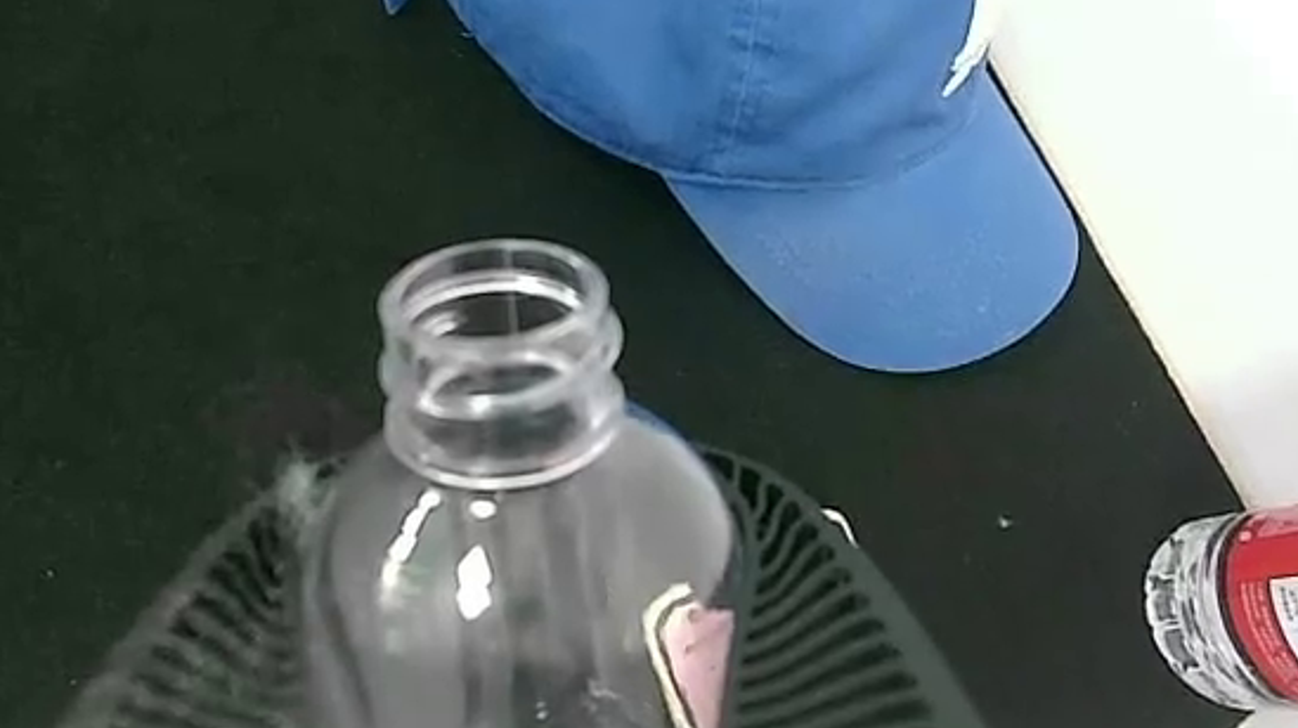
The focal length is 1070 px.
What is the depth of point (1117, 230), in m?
0.392
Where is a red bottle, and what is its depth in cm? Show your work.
Position in the image: (1270, 608)
Edges: (1254, 511), (1254, 710)
Apparent span = 710 − 511 = 199 px
Real span ≈ 6.1 cm
Depth = focal length × real span ÷ apparent span = 1070 × 6.1 ÷ 199 = 32.8 cm
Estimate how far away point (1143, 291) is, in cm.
38.9
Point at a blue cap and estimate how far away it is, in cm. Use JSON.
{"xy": [731, 15], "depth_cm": 27.9}
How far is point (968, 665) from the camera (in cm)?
32.2
